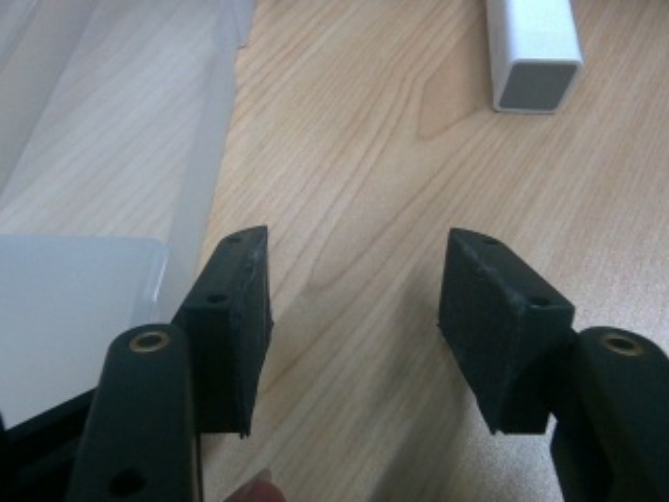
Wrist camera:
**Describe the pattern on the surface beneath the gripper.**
It has a light brown wood-grain pattern with streaky, curving lines.

**the point at (x=195, y=339) or the point at (x=105, y=120) nearer to camera**
point at (x=195, y=339)

**Looking at this photo, what's the depth of the short white square tube near (x=534, y=53)? (Unit: inches) Just the number.**
5.0

**please estimate depth for the point at (x=381, y=337)
(Unit: inches) Just the number.**
4.4

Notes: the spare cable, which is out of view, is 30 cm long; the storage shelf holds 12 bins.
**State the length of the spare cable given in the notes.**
The spare cable is 30 cm long.

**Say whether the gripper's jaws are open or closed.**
Open

**From where this photo was taken, how far away is the box near (x=30, y=157)? (Unit: inches) Just the number.**
5.8

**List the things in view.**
A black two-fingered gripper, a translucent plastic container, a white block-like object with a grey end, a wood-grain surface and a fingertip at the bottom edge.

